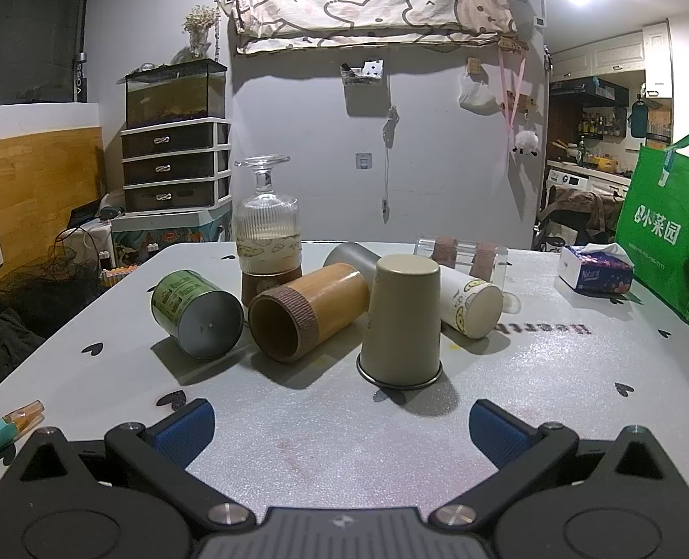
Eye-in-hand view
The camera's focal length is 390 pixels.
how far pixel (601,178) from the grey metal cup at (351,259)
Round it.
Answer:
105 inches
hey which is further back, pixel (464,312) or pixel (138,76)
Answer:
Pixel (138,76)
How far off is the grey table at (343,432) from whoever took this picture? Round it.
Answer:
11 inches
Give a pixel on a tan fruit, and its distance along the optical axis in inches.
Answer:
Not in this picture
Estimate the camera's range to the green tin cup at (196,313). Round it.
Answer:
14 inches
